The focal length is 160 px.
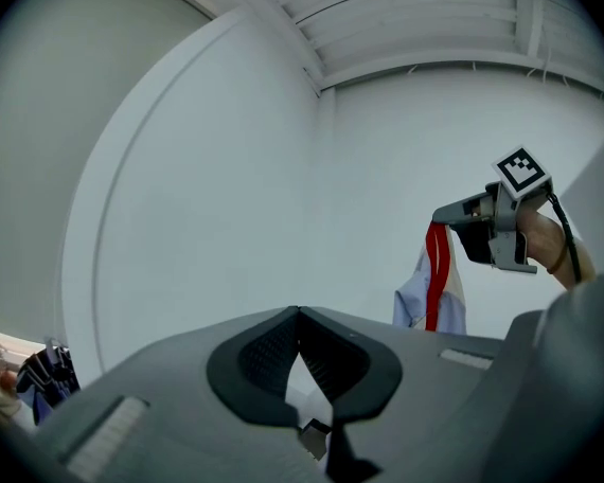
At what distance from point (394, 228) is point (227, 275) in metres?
0.821

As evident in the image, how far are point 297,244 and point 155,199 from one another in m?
0.736

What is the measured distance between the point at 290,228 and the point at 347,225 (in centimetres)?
32.2

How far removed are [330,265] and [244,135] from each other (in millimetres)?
798

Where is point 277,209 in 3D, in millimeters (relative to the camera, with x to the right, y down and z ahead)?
(-129, -167, 809)

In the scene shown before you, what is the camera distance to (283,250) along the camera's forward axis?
864 mm

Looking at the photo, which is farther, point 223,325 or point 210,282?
point 210,282

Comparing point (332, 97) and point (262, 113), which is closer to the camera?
point (262, 113)

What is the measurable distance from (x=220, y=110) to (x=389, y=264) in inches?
41.13

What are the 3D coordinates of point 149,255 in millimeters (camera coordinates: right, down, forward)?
(-457, 51, 372)

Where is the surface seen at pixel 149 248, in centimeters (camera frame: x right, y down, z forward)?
(-45.7, 2.8, 37.2)

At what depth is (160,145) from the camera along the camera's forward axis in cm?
35.1

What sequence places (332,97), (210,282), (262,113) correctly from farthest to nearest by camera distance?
1. (332,97)
2. (262,113)
3. (210,282)

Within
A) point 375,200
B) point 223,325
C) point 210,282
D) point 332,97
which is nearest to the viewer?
point 223,325

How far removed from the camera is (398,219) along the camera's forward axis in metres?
0.759

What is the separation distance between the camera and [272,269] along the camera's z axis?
31.77 inches

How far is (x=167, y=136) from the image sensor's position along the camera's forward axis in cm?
36.2

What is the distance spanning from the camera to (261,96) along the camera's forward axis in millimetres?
644

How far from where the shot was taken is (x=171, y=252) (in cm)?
42.5

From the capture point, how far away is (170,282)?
424 mm

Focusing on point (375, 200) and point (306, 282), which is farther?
point (306, 282)

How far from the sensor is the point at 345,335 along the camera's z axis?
0.073 m

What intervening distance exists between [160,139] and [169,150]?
49mm
